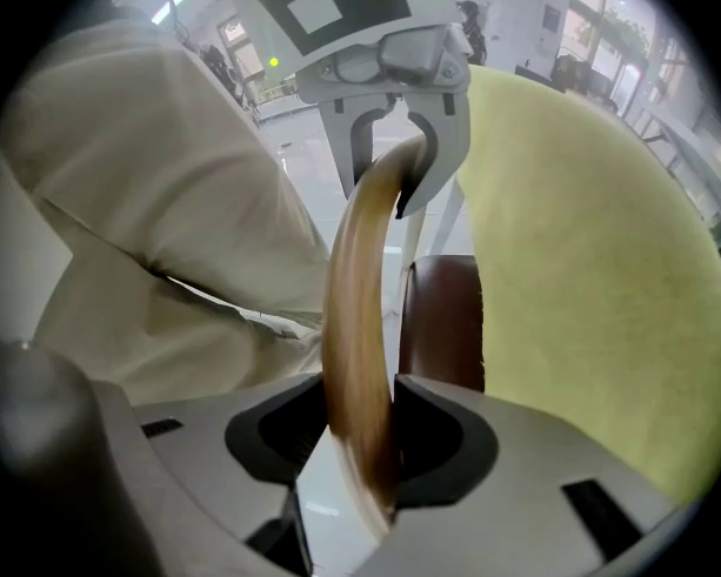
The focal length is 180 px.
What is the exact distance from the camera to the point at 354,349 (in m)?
0.083

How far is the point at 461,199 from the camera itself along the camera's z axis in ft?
1.405

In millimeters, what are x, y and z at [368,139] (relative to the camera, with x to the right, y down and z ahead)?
(7, -127, 125)

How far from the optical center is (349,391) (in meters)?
0.077

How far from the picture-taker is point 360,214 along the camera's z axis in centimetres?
10.5

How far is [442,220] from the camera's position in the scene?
513 mm

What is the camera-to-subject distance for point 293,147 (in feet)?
5.954

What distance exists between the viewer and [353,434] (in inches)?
2.77

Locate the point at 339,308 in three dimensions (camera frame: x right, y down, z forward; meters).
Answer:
(-0.011, 0.010, 0.091)

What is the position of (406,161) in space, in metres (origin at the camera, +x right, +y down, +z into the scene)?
(0.037, -0.103, 0.124)

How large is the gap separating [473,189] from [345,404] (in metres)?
0.328

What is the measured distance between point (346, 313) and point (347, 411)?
48 mm

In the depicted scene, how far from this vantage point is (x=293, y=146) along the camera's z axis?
1.834m

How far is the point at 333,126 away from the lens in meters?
0.098

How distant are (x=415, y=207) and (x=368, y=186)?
0.049m

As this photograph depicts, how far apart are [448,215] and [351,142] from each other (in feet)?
1.607

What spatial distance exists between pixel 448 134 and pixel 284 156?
7.943 feet
